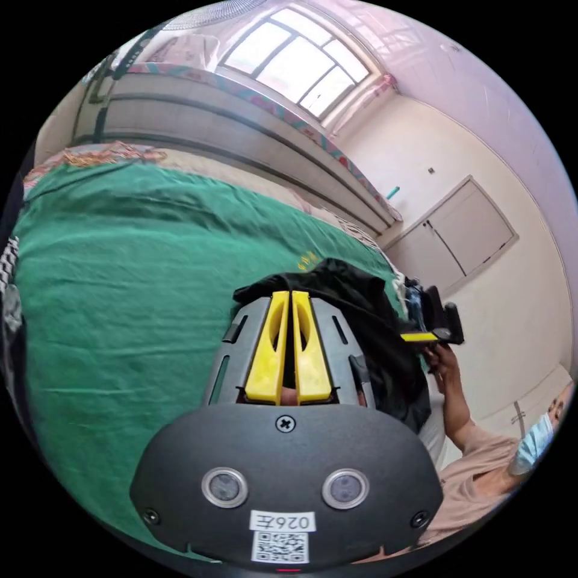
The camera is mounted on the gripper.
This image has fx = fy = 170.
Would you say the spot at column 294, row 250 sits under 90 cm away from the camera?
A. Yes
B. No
A. Yes
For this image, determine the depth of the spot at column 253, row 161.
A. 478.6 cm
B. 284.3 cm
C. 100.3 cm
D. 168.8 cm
C. 100.3 cm
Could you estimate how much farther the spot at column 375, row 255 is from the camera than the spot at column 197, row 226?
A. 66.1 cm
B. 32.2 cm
A. 66.1 cm
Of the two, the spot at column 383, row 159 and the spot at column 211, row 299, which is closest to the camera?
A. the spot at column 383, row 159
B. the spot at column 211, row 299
B. the spot at column 211, row 299
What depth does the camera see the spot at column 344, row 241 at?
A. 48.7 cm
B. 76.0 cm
B. 76.0 cm
